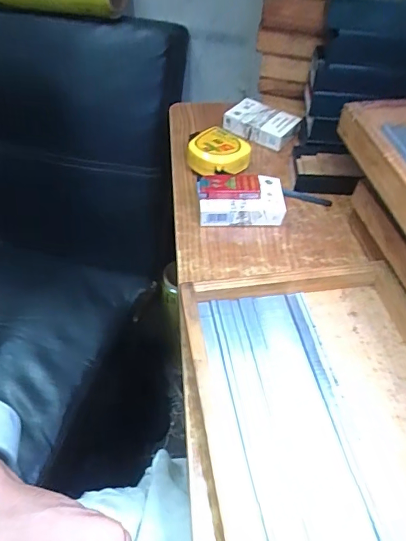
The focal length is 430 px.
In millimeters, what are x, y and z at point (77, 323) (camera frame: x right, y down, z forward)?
(-236, 100, 804)

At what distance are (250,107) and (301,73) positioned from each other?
0.082m

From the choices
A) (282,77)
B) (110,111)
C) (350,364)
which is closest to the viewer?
(350,364)

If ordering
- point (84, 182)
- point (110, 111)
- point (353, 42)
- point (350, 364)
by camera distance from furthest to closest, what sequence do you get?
point (84, 182) → point (110, 111) → point (353, 42) → point (350, 364)

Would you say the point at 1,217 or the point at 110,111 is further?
the point at 1,217

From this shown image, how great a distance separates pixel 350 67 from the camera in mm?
475

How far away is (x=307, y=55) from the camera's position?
0.568 m

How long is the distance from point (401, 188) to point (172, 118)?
14.90 inches

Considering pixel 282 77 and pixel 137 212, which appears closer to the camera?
pixel 282 77

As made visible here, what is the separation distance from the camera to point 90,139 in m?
0.794

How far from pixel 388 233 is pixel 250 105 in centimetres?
28.5

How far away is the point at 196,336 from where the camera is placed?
0.348 meters

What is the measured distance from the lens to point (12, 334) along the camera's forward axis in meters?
0.767

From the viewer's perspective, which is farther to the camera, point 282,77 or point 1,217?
point 1,217

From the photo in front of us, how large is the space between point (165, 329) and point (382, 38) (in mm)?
745

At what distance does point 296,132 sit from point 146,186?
35.4 cm

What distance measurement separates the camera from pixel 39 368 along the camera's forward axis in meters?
0.741

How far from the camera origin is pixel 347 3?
413 mm

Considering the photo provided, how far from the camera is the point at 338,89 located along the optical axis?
49.2 centimetres

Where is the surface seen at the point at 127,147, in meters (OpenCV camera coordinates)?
(-0.135, -0.220, 0.774)

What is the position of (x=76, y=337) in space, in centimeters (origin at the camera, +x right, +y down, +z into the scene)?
(-23.3, 12.4, 78.6)

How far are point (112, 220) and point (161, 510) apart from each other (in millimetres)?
654

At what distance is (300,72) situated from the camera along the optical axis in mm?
585
